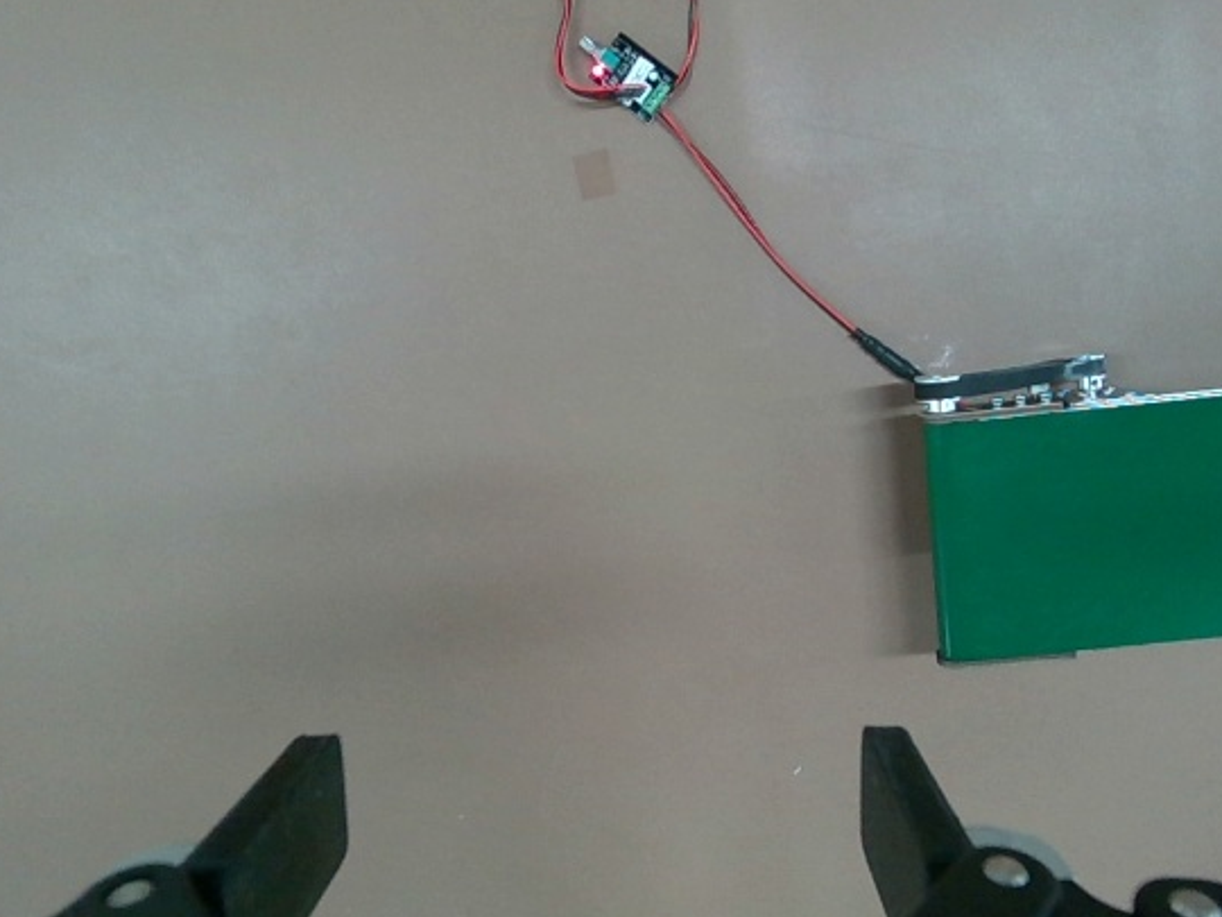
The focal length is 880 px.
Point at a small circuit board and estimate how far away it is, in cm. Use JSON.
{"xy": [623, 64], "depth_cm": 55.7}
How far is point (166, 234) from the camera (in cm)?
59.5
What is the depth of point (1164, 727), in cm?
60.6
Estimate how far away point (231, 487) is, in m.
0.617
